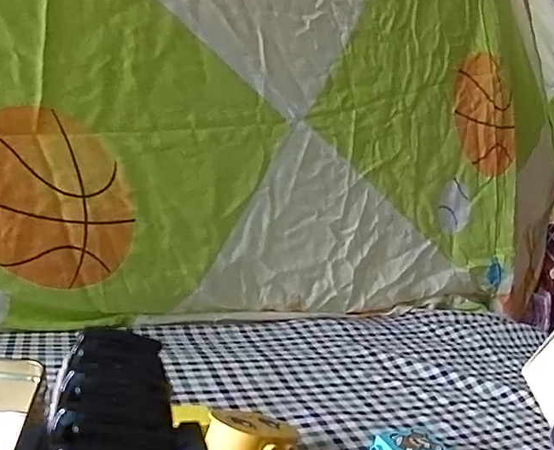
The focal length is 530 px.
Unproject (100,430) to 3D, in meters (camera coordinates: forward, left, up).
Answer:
(0.094, 0.034, -0.041)

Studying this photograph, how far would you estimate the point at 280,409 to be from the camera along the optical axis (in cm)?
36.6

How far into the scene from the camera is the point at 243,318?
0.527 meters

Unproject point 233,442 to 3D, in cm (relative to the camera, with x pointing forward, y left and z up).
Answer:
(24.4, 1.8, -10.7)

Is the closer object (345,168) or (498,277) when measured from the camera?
(345,168)

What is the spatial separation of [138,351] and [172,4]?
38.7 cm

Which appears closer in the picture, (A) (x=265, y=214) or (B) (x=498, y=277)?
(A) (x=265, y=214)

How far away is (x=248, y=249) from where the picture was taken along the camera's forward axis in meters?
0.506

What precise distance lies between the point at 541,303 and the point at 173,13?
0.693 metres

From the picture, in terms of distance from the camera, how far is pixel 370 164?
1.846 ft

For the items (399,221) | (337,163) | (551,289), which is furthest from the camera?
(551,289)

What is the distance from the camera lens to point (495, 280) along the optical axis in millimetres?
681

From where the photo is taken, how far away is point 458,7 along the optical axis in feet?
2.011

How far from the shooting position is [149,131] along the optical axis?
1.425 feet

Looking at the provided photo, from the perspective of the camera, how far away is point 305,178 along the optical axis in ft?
1.717

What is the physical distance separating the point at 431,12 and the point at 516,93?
0.201 meters

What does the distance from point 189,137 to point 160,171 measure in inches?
1.60

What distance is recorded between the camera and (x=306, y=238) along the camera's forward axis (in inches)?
21.12

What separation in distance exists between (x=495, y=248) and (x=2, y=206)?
23.78 inches

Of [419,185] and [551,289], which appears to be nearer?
[419,185]

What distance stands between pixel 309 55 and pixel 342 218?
169 millimetres

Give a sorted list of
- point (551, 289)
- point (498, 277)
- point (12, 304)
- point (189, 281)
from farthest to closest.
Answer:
point (551, 289) > point (498, 277) > point (189, 281) > point (12, 304)

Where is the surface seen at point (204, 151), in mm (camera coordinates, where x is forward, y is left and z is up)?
(464, 63, 66)
